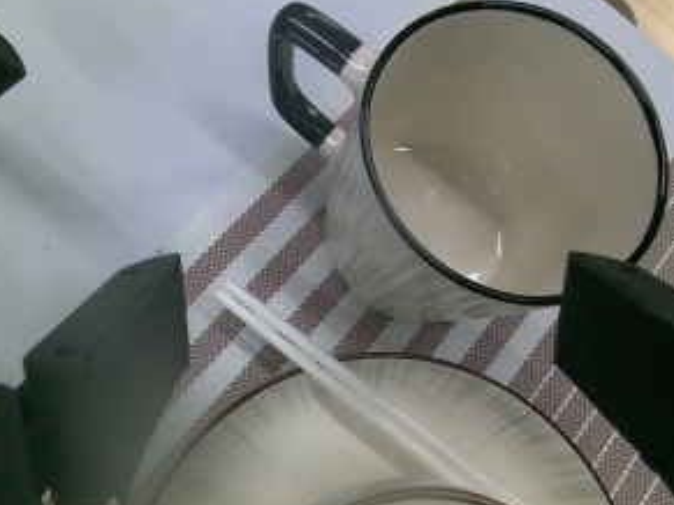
Please tell me the depth of the spot at pixel (225,482) as seen from the camera. (Unit: centimeters) Roughly is fine.
19 centimetres
What's the distance between the sticks at (348,390) and the spot at pixel (225,482), in centimeters? Roughly is fine.
6 centimetres
what depth is the sticks at (348,390) at
(Unit: centimeters) Roughly is fine.
18 centimetres
